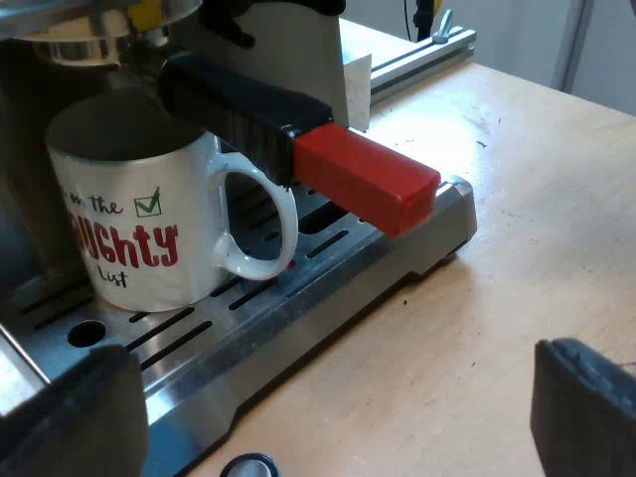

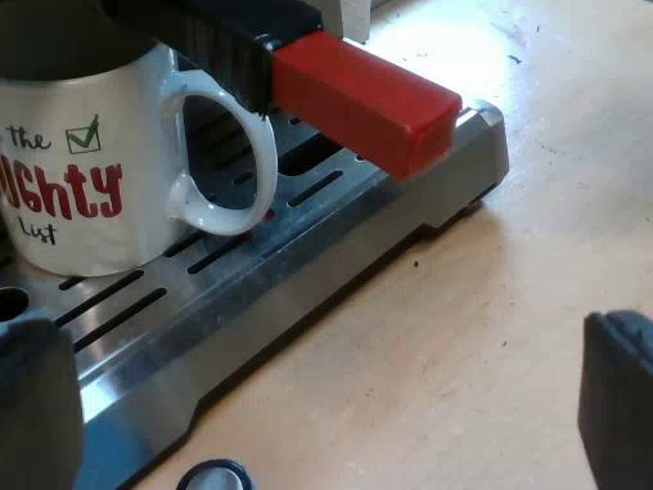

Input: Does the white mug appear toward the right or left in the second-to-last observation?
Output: left
